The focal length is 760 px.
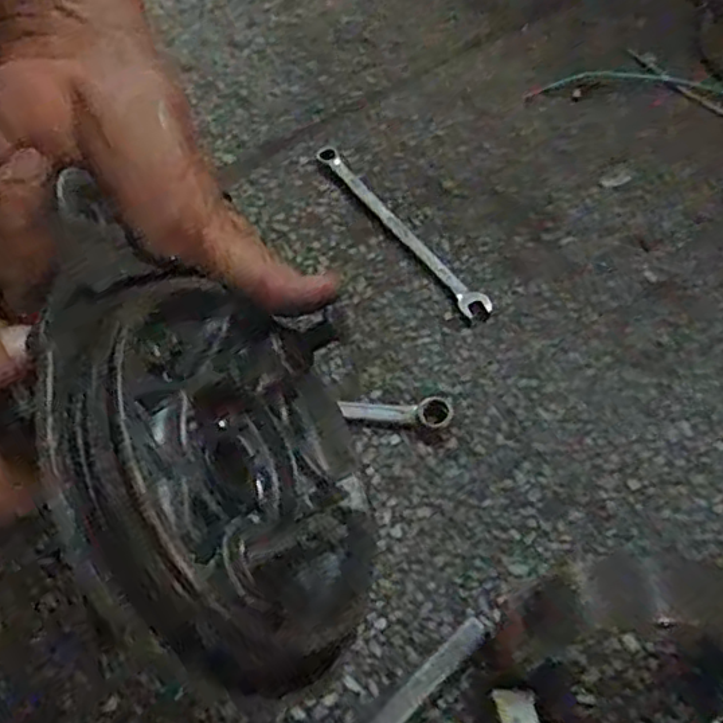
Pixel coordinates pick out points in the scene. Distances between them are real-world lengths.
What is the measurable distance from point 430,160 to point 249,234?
21.7 cm

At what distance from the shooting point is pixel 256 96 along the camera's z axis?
46.6 centimetres

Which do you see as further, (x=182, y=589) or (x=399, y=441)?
(x=399, y=441)

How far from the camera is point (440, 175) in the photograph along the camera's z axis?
1.424 feet

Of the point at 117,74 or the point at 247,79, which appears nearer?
the point at 117,74

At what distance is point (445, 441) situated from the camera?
35.6 centimetres

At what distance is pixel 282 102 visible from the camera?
18.01 inches

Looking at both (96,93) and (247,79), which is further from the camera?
(247,79)

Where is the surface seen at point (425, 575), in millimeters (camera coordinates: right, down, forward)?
(26, 88, 330)

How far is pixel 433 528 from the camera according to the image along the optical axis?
33.9cm

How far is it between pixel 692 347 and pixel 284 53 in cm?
30.5

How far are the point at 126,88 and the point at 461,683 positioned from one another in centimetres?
25.2

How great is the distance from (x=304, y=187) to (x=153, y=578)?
221 mm

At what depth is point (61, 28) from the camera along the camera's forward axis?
234mm

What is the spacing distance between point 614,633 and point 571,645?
1.9 centimetres

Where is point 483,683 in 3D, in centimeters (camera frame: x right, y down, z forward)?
(4.7, 12.3, 31.1)

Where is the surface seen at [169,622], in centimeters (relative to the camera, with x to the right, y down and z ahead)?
(-7.7, 10.4, 31.8)

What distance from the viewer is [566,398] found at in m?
0.367

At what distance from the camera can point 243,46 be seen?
0.495 meters

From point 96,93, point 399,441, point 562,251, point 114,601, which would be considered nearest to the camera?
point 96,93

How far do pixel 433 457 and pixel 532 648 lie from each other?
0.281 feet

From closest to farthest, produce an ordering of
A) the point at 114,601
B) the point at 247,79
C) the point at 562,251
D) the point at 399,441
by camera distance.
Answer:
1. the point at 114,601
2. the point at 399,441
3. the point at 562,251
4. the point at 247,79

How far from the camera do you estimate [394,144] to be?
43.9 cm
